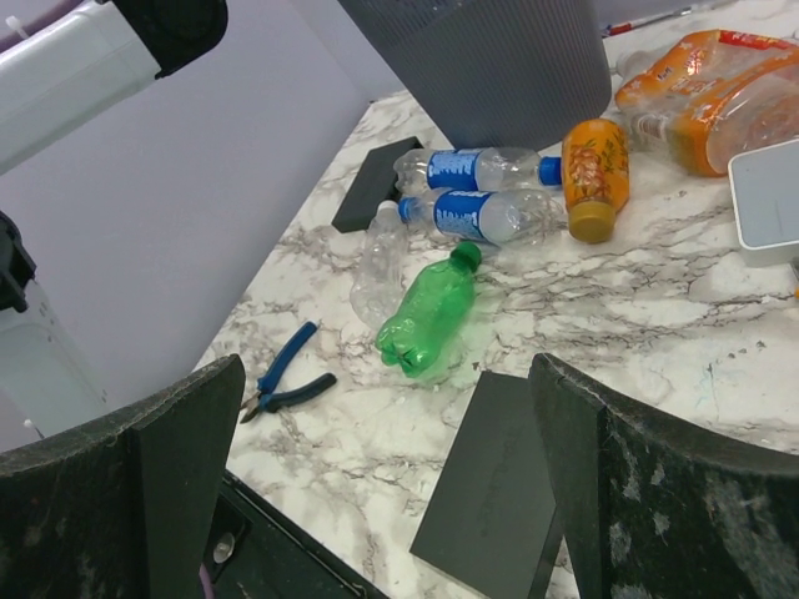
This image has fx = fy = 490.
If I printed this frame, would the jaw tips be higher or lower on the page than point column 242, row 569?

Higher.

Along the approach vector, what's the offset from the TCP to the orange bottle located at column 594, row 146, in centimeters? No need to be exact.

32 cm.

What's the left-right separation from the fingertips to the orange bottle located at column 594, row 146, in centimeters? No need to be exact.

Right by 19 cm.

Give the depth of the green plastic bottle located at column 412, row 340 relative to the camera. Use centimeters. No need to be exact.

45 cm.

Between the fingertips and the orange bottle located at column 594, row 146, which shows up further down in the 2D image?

The fingertips.

